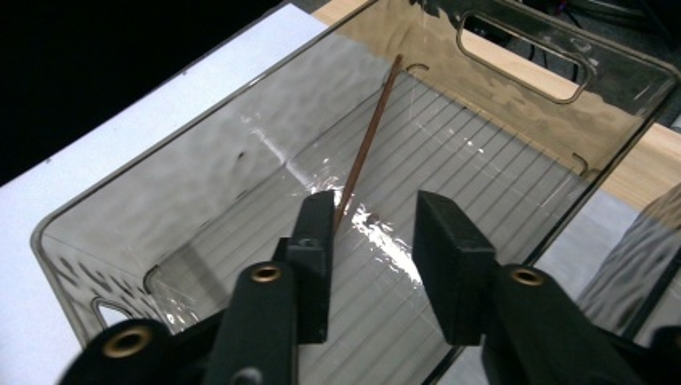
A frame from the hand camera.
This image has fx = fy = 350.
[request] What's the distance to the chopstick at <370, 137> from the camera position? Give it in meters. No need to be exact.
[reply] About 0.25 m.
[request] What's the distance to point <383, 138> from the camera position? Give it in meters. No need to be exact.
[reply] About 0.25 m.
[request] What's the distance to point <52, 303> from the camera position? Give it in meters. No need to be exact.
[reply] About 0.21 m.
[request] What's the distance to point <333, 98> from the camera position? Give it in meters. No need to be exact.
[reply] About 0.24 m.
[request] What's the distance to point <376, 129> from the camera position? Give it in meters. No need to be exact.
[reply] About 0.25 m.
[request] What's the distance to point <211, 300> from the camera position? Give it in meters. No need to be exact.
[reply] About 0.20 m.
